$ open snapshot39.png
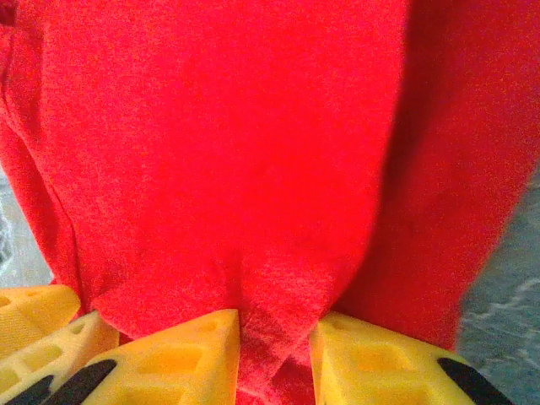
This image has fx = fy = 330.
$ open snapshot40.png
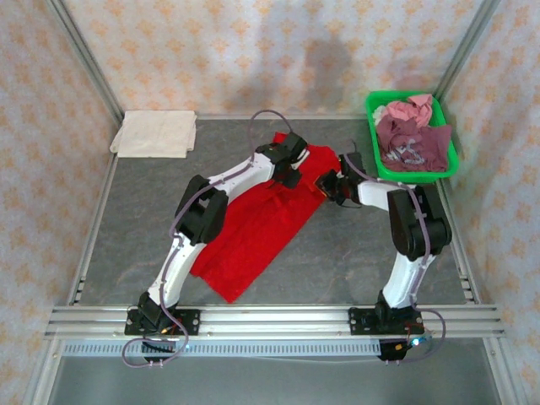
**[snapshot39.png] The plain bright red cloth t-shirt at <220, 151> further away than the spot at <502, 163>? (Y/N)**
Y.

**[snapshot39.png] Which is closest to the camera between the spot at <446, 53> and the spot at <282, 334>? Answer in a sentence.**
Of the spot at <446, 53> and the spot at <282, 334>, the lower depth value goes to the spot at <446, 53>.

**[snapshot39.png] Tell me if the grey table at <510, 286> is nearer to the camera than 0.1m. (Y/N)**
Y.

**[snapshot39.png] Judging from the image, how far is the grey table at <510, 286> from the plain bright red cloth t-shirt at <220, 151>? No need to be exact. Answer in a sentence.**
As the crow flies, the grey table at <510, 286> to the plain bright red cloth t-shirt at <220, 151> is 0.08m.

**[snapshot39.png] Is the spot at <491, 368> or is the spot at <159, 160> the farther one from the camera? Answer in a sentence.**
In terms of distance to the camera, between the spot at <491, 368> and the spot at <159, 160> the larger belongs to the spot at <159, 160>.

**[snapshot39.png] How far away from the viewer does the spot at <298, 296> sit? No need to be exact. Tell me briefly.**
The spot at <298, 296> appears at a camera distance of 0.09m.

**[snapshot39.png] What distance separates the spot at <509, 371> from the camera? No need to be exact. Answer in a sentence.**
Seen from the camera, the spot at <509, 371> lies at a depth of 0.07m.

